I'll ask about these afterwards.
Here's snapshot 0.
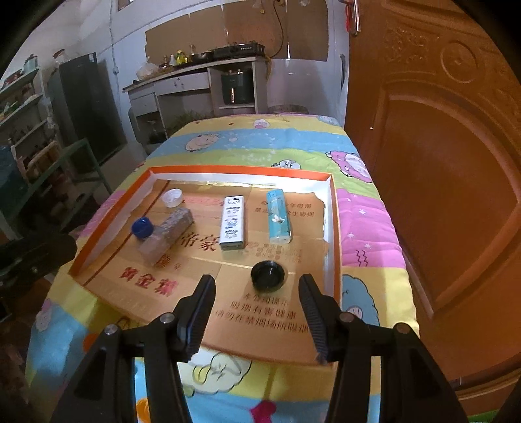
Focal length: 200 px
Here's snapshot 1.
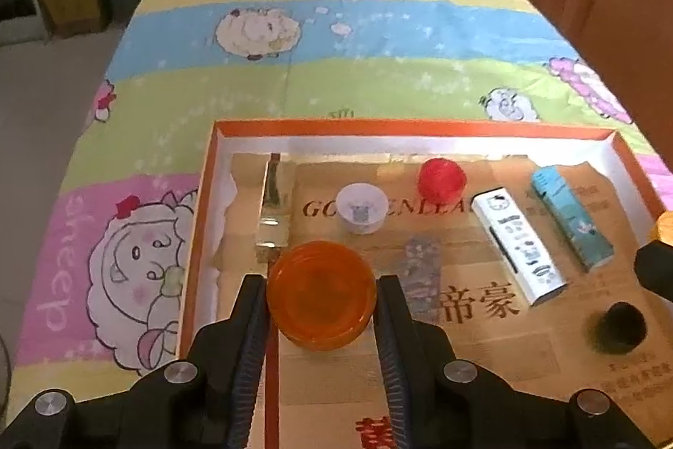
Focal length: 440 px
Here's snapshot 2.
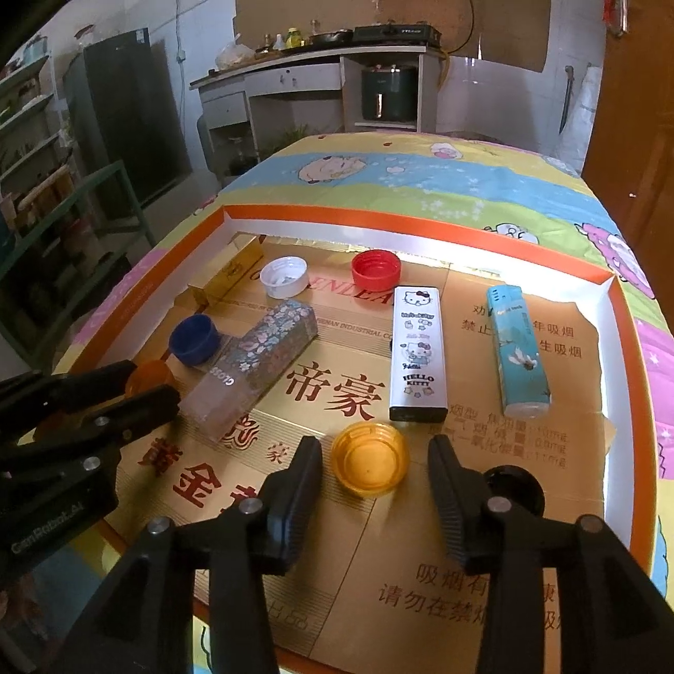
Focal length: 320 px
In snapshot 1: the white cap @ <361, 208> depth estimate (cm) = 25.3
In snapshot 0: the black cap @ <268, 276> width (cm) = 3.1
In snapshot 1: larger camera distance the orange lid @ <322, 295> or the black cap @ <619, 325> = black cap
